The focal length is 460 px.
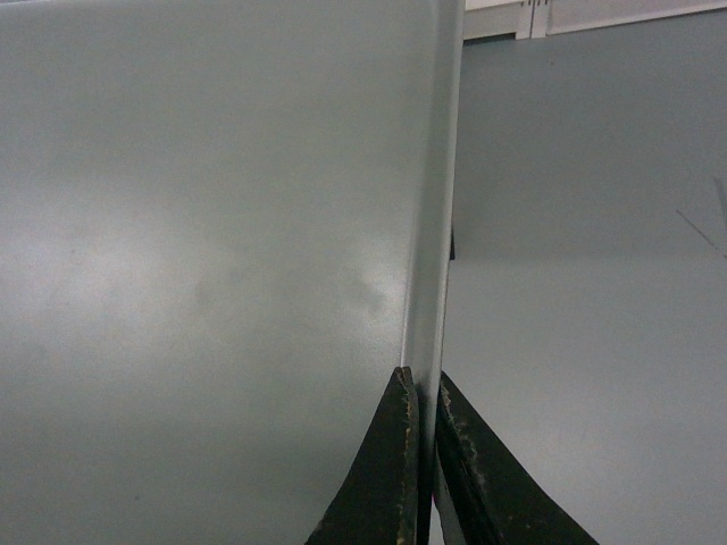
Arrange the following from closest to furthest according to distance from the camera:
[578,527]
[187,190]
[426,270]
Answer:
[578,527]
[426,270]
[187,190]

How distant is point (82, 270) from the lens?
0.130 metres

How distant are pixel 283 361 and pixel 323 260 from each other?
0.091ft

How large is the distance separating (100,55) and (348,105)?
97 mm

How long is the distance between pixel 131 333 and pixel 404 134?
0.093 metres

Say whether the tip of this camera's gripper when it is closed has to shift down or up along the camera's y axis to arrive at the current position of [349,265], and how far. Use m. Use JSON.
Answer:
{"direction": "up", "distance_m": 0.027}

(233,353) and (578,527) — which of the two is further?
(233,353)

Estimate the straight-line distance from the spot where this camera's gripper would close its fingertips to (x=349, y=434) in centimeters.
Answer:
1.9

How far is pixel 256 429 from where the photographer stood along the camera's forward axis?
10.8 cm

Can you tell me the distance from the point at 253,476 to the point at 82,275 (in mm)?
77

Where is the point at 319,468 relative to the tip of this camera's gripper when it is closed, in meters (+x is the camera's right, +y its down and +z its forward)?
(-0.021, 0.019, 0.001)

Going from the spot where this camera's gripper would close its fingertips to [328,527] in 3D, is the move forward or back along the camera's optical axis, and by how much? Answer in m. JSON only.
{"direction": "back", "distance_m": 0.041}

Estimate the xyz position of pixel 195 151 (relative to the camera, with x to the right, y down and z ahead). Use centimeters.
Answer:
(-5.4, -3.9, 13.8)

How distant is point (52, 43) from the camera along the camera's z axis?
0.167 meters

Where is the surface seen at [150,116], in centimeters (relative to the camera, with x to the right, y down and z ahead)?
(-7.2, -5.3, 14.6)

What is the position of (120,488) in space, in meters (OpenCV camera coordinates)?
(-0.061, 0.050, 0.110)

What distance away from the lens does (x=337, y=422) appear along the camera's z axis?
0.105 m

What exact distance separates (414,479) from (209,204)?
0.319 ft

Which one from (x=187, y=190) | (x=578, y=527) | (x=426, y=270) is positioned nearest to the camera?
(x=578, y=527)

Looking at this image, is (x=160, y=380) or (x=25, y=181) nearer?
(x=160, y=380)

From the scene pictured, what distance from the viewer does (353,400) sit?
0.346 ft

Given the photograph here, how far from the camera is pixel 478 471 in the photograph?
0.229 feet

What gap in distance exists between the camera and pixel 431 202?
11.5 centimetres

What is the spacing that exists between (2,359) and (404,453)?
122mm

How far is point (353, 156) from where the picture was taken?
0.129 meters

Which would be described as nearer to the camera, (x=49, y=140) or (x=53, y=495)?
(x=53, y=495)

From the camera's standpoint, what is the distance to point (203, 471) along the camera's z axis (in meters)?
0.107
